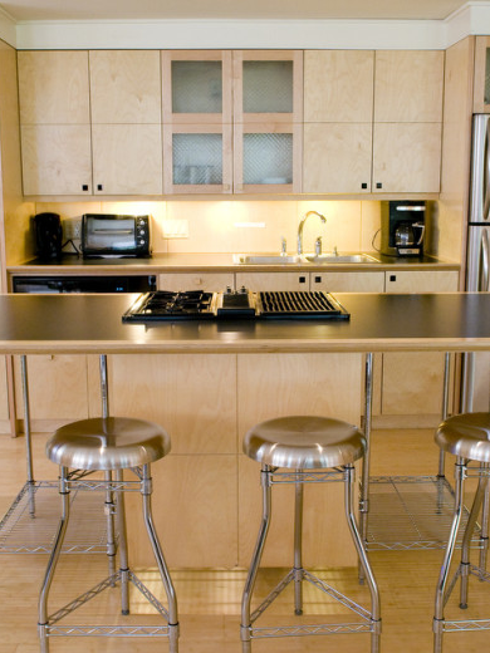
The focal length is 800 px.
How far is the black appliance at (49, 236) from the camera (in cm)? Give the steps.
Opposite edges: (45, 212), (50, 260)
True span ≈ 30.8 cm
Apparent span = √((50 - 45)² + (260 - 212)²) = 48 px
Distance = focal length × true span / apparent span = 800 × 30.8 / 48 = 513.3 cm
